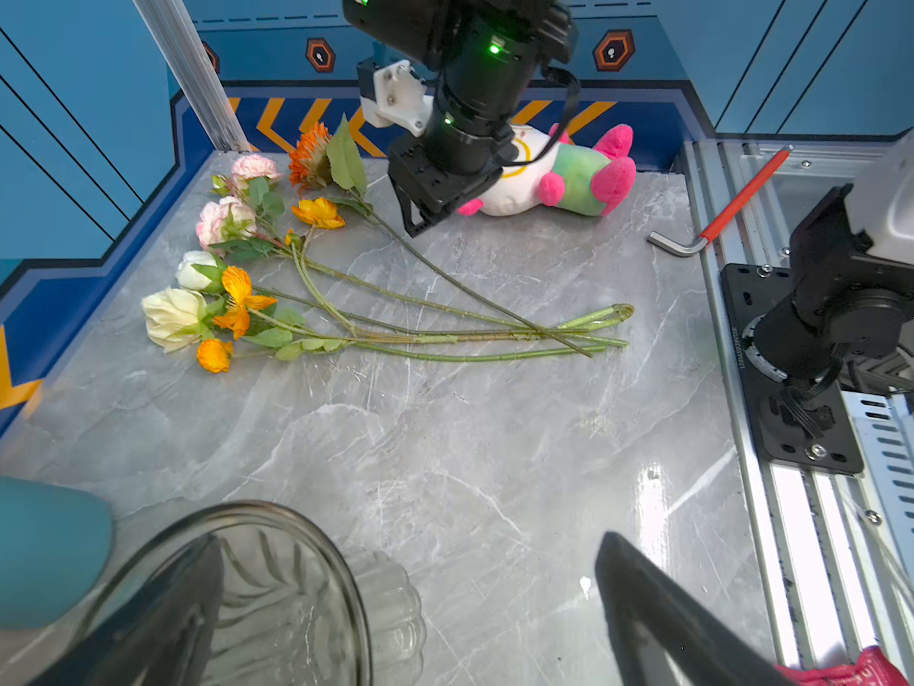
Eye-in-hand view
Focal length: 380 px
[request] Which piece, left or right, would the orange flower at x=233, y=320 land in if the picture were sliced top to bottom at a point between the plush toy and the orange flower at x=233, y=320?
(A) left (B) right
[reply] (A)
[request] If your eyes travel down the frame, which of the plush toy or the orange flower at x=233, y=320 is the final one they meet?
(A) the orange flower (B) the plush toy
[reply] (A)
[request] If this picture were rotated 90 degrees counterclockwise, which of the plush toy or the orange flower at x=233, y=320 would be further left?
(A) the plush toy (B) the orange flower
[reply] (A)
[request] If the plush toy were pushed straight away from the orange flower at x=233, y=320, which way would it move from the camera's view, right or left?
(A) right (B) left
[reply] (A)
